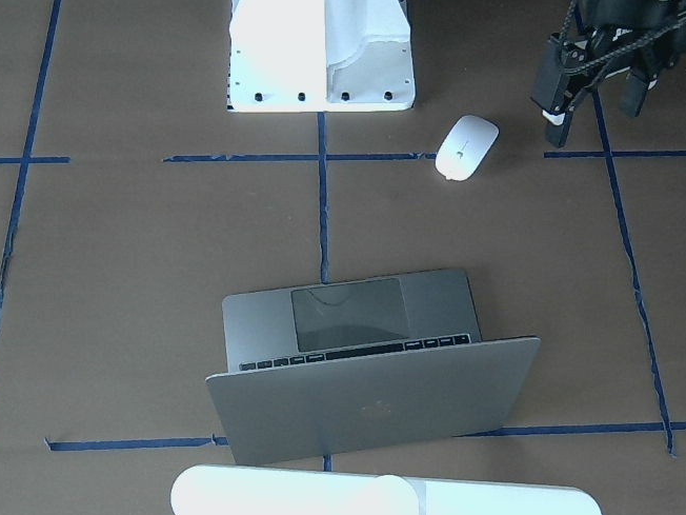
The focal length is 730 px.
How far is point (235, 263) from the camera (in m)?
0.923
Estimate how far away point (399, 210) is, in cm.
96.7
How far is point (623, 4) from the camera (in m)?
0.549
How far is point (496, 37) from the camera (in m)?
1.108
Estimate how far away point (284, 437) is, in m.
0.756
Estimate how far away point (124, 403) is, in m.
0.844
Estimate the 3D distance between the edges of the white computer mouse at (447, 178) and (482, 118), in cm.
11.1
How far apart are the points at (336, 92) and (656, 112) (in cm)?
46.7
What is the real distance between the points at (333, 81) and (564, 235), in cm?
38.9
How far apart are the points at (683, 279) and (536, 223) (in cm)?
20.3
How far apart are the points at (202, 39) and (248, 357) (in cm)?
52.5
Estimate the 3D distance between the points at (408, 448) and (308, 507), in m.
0.383
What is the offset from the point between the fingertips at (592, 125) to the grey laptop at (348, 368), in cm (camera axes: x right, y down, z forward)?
-22.6, 22.4, -1.9
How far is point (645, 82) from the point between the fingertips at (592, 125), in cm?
5.7
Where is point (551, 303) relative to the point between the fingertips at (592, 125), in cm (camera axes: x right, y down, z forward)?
2.2, 14.9, 25.0
